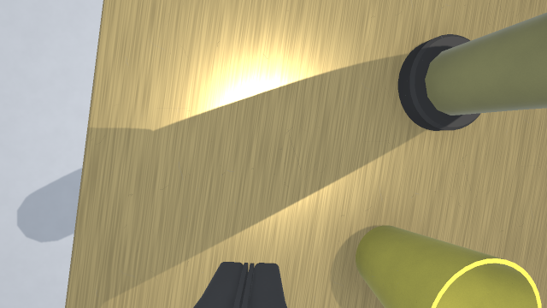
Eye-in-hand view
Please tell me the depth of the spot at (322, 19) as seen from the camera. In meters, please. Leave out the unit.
0.260
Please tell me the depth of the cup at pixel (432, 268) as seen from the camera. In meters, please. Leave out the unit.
0.187
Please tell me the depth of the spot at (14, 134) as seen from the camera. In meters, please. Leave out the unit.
0.948
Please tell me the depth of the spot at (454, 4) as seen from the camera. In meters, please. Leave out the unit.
0.286
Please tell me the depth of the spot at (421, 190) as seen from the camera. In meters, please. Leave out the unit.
0.291
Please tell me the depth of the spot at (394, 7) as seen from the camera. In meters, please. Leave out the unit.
0.273
